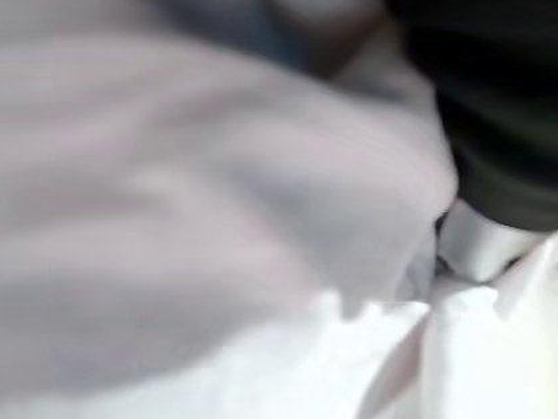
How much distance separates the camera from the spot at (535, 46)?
Around 7.5 cm
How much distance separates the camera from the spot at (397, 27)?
Around 9.1 cm
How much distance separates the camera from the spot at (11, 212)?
Around 8.6 cm
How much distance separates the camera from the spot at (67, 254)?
Around 8.4 cm
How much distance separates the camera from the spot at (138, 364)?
Around 8.4 cm
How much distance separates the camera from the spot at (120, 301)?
Around 8.6 cm
